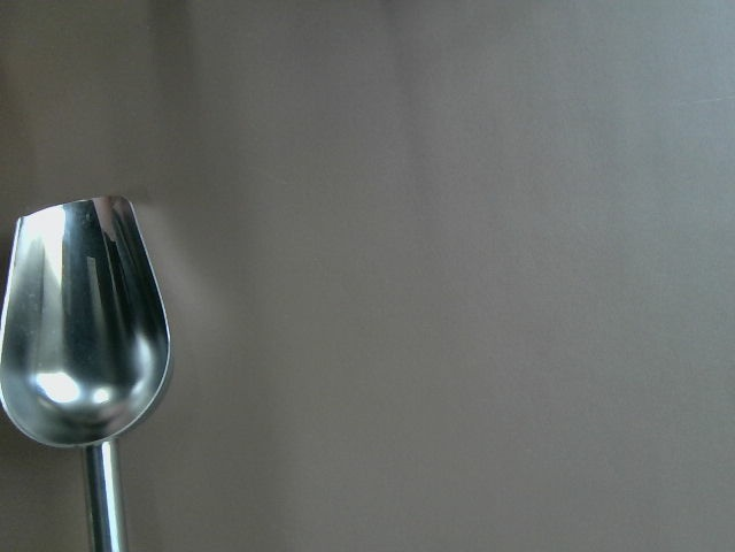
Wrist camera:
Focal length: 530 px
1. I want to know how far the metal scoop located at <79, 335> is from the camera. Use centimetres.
31.2 centimetres
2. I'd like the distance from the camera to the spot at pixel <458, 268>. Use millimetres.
337 millimetres
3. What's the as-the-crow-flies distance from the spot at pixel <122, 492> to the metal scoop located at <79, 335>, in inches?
3.7 inches
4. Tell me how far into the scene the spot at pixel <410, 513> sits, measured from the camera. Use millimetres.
331 millimetres
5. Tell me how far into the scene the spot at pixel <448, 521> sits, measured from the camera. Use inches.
13.1 inches
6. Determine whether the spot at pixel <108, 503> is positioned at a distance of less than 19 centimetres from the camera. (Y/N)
N
